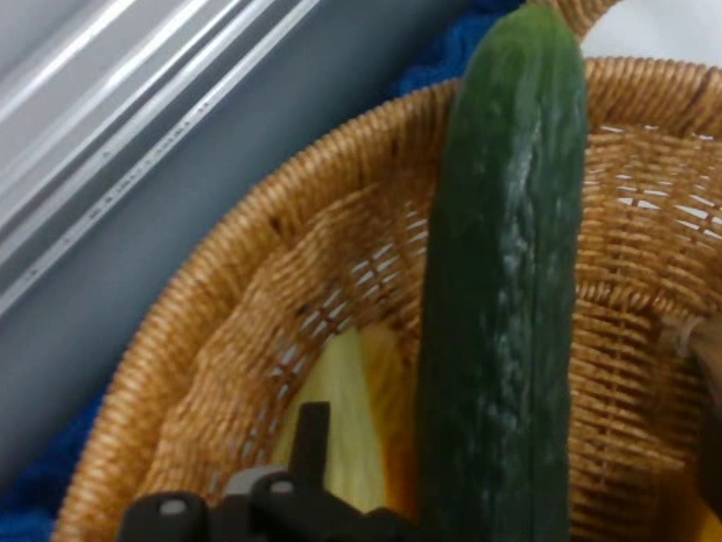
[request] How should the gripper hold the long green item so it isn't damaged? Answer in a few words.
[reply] Gently, around its middle
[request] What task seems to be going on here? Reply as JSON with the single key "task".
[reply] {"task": "picking items from or placing items into a basket"}
[request] Check whether the spot at pixel <423, 189> lies at a greater depth than the cucumber at <505, 292>.
[reply] yes
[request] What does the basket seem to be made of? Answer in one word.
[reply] Wicker
[request] camera to the spot at pixel <262, 221> distance pls
I need it in millimeters.
[reply] ~236 mm
